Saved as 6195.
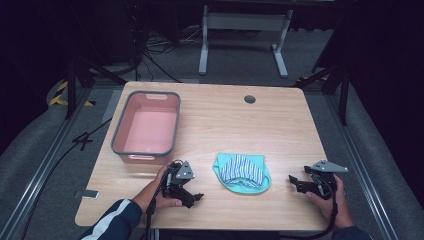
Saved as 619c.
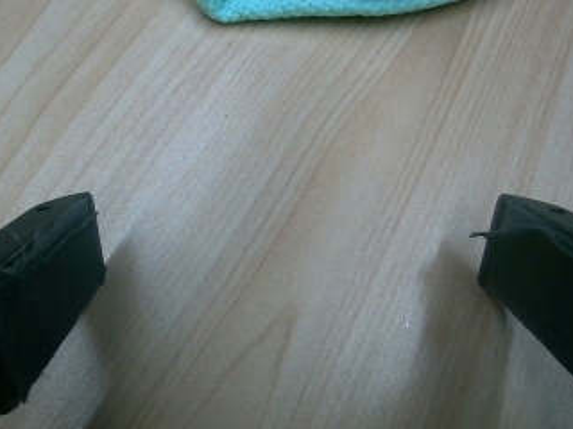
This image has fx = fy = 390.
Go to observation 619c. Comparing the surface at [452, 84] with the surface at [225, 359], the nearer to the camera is the surface at [225, 359].
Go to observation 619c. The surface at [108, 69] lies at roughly 11.8 centimeters from the camera.
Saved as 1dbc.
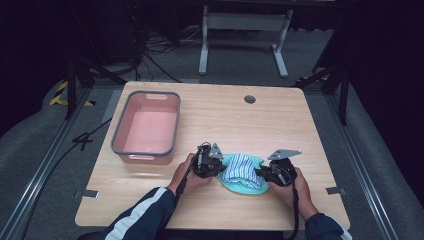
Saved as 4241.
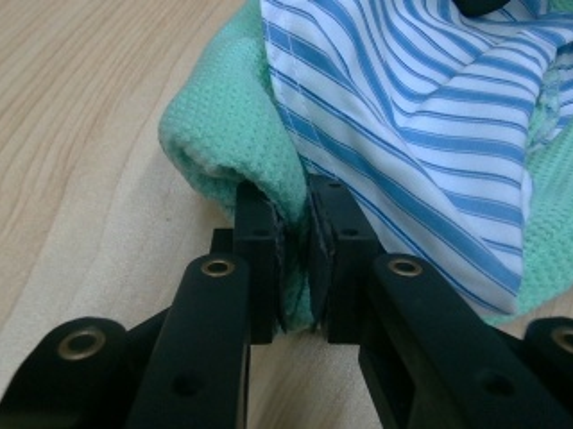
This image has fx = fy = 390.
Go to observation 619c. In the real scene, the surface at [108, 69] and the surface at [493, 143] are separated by 11.9 centimeters, point to point.
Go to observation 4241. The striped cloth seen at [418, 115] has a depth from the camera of 12.1 centimeters.
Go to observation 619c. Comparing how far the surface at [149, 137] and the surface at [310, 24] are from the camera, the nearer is the surface at [149, 137].
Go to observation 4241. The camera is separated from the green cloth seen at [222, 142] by 8.7 centimeters.
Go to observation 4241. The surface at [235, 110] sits 9.1 centimeters from the camera.
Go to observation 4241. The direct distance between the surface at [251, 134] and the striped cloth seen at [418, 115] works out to 5.9 centimeters.
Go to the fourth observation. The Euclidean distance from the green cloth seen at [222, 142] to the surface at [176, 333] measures 4.5 centimeters.
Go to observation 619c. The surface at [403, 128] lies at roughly 11.6 centimeters from the camera.
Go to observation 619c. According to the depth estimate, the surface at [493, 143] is 11.6 centimeters from the camera.
